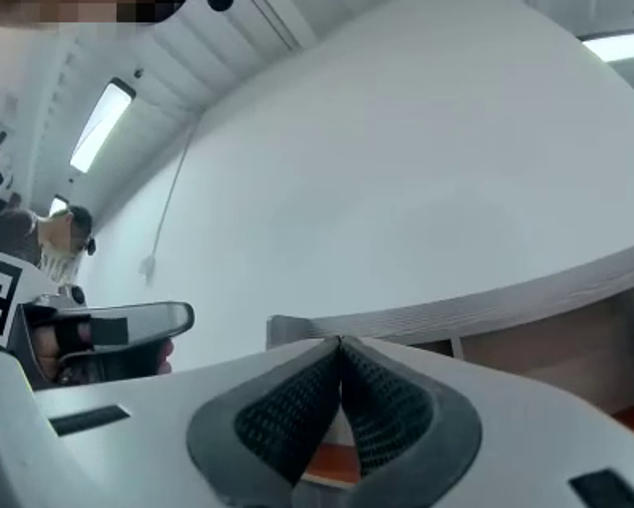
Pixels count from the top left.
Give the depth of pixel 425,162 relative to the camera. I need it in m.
0.506 meters.

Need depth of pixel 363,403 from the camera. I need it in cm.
9.6 centimeters.

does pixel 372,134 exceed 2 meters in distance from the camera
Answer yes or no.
No.

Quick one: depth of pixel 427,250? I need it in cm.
45.2 centimeters.

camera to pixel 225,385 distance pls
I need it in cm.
7.4 centimeters.

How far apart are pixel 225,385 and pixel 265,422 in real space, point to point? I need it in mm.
17 millimeters.

